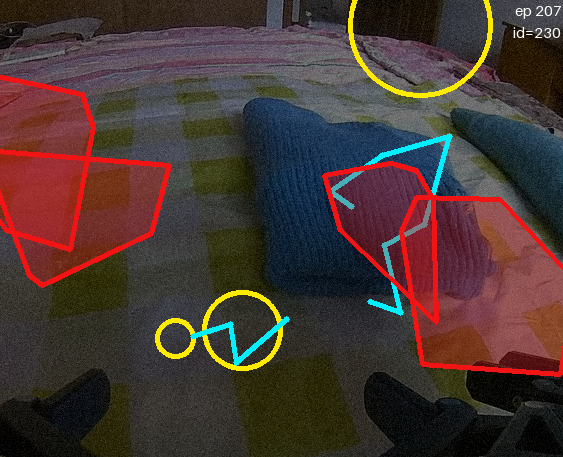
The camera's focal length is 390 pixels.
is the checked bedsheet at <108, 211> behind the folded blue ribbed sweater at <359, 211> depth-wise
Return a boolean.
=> True
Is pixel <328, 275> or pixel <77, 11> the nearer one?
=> Pixel <328, 275>
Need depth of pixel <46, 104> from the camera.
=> 532mm
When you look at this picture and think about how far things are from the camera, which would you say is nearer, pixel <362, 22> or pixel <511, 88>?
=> Pixel <511, 88>
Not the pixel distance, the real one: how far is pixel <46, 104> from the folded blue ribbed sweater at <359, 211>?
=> 543mm
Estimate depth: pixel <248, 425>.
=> 172mm
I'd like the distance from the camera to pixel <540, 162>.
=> 363mm
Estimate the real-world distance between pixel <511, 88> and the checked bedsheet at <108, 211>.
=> 1169mm
